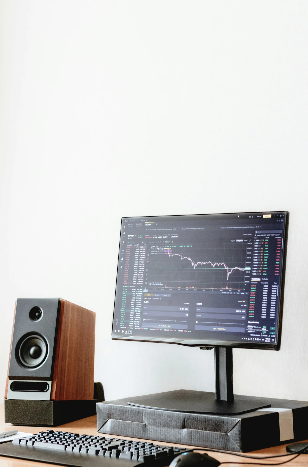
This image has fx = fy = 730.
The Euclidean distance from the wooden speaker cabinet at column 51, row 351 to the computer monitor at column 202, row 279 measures 0.5 metres.
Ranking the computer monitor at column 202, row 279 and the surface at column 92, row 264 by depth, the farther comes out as the surface at column 92, row 264.
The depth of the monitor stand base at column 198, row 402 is 2.0 metres.
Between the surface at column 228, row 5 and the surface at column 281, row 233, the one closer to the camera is the surface at column 281, row 233.
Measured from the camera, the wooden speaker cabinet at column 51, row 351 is 2.1 metres away.
